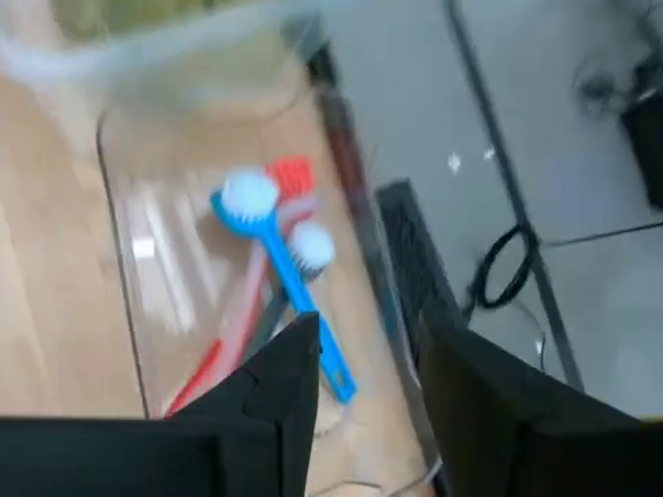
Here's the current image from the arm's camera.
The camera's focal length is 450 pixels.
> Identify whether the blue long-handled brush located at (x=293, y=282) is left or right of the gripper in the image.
left
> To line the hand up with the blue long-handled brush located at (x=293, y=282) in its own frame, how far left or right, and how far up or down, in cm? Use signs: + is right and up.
(-3, -8)
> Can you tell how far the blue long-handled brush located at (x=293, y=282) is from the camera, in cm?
32
